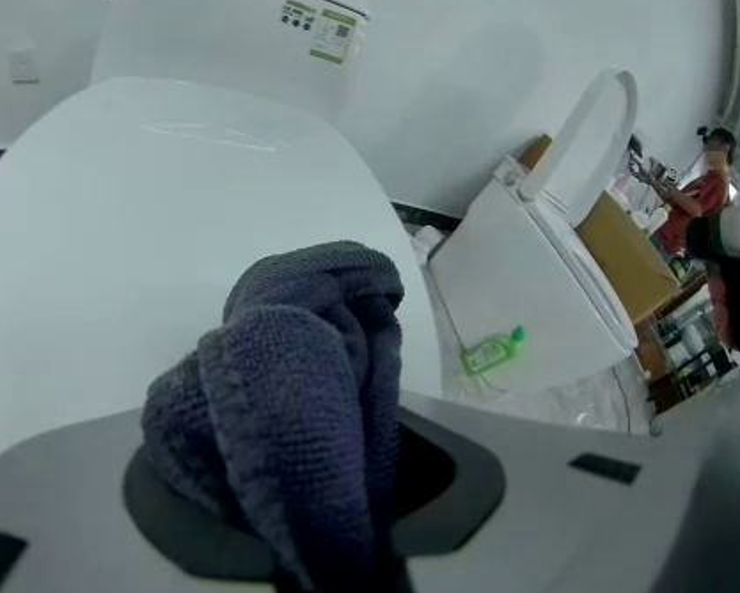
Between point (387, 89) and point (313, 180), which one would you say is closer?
point (313, 180)

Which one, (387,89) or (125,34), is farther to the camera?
(387,89)

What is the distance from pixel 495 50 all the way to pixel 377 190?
82.5 centimetres

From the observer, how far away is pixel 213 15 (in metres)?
0.19

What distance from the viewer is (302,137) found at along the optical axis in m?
0.25

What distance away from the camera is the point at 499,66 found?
0.67 m

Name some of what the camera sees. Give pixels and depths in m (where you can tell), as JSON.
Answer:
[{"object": "cloth", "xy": [302, 377], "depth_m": 0.056}, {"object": "lid", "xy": [98, 253]}]

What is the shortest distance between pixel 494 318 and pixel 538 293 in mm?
162

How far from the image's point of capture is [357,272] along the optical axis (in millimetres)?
93

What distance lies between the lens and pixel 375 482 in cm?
7.6

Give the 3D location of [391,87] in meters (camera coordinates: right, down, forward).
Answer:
(0.088, -0.590, 0.641)

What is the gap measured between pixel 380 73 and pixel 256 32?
0.48m

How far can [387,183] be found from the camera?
97.5 centimetres

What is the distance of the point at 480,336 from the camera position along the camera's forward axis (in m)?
0.88

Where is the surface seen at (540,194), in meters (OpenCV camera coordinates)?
(0.509, -0.277, 0.712)

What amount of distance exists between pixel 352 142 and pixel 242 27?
0.57 metres

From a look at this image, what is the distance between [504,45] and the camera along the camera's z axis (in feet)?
1.98

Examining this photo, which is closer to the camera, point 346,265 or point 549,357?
point 346,265
